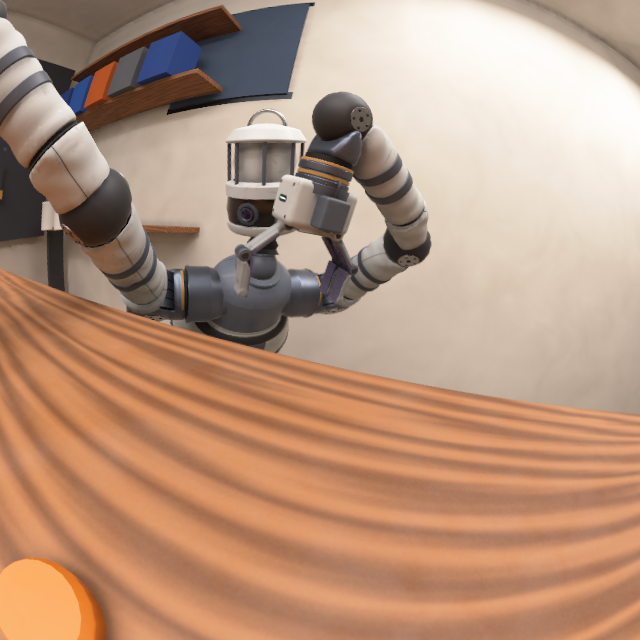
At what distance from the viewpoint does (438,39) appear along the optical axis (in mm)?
840

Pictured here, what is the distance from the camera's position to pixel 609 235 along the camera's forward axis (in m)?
0.906

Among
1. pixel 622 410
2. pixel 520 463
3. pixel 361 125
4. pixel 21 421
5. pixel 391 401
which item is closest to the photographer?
pixel 21 421

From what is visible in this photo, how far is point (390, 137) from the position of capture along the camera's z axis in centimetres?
108.4

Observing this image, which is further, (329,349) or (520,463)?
(329,349)

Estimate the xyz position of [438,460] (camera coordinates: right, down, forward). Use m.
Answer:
(0.067, 0.079, 0.134)

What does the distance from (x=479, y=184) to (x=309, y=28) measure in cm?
129.0

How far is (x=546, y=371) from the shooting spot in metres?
1.197

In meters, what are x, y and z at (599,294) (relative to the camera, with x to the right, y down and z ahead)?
(1.586, -0.145, 1.009)

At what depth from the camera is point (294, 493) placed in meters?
0.106

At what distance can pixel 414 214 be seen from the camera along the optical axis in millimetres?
368

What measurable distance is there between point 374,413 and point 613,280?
1865mm

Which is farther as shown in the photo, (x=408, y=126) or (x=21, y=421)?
(x=408, y=126)

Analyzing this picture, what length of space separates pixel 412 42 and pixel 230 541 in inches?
71.24

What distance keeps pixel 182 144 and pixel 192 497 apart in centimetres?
179.6

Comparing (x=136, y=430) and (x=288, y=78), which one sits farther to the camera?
(x=288, y=78)

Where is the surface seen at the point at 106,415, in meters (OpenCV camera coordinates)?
(-0.122, 0.055, 0.120)

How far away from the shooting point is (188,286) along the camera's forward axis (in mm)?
477

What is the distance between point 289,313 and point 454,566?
591mm

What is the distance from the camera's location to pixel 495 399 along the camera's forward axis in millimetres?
207

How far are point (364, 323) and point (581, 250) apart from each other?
1.290m

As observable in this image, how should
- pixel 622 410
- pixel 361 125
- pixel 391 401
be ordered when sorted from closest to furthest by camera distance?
1. pixel 391 401
2. pixel 361 125
3. pixel 622 410

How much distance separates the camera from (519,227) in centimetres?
105.9
